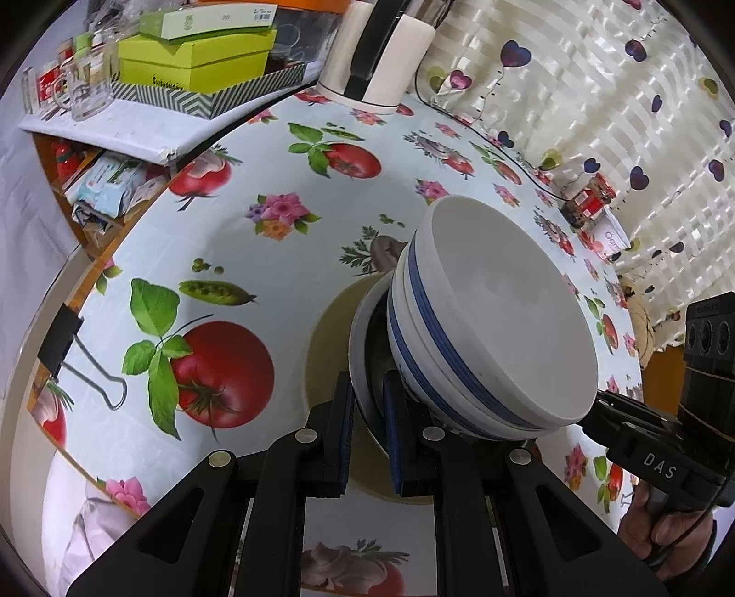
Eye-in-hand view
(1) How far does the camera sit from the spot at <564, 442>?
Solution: Around 21.5 centimetres.
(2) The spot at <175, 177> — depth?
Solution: It's roughly 19.1 centimetres from the lens.
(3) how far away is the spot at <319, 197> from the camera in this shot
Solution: Around 23.7 centimetres.
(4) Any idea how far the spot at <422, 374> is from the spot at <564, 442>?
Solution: 25.3 centimetres or so.
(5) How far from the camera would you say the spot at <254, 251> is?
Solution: The spot at <254, 251> sits about 19.3 centimetres away.
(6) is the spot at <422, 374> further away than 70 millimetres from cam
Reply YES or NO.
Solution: YES
